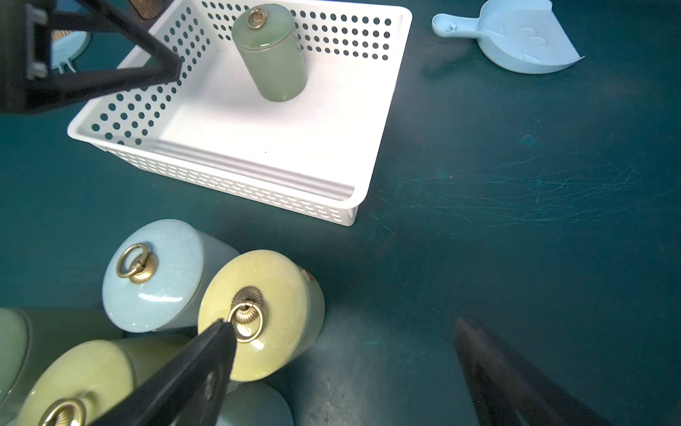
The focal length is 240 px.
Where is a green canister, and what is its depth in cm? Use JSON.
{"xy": [263, 34], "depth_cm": 29.0}
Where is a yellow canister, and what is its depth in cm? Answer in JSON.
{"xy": [263, 293], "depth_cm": 17.0}
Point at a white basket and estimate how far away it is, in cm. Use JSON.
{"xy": [289, 154], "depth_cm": 32.8}
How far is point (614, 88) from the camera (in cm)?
33.0
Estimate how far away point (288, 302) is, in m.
0.172
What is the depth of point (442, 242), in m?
0.268
